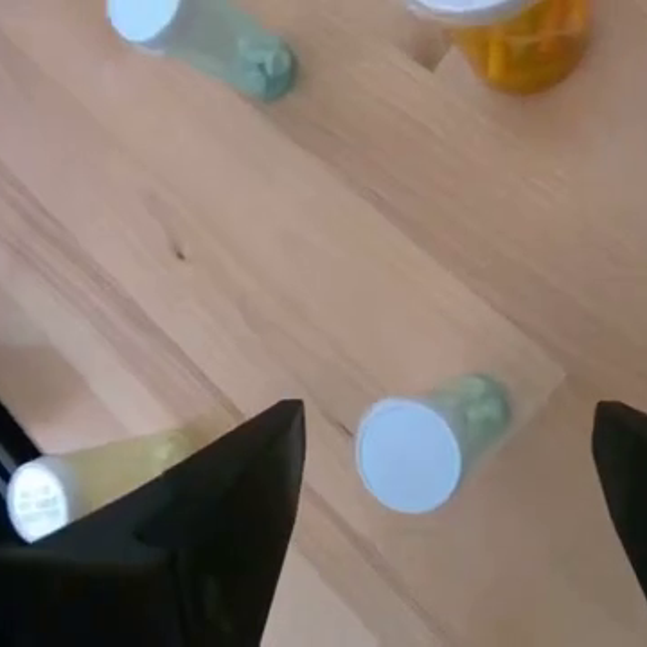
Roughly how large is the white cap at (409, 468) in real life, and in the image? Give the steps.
Physical size ≈ 2.6 cm
Edge pixels: (409, 401), (409, 513)
Size in pixels = 513 − 401 = 112 px
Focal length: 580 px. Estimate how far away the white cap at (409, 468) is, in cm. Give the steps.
Distance = focal length × physical size ÷ size in pixels = 580 × 2.6 ÷ 112 = 13.5 cm
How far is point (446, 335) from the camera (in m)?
0.20
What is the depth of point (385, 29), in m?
0.20
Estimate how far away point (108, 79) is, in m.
0.24
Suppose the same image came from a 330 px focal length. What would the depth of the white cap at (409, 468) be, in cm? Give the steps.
Distance = focal length × physical size ÷ size in pixels = 330 × 2.6 ÷ 112 = 7.7 cm
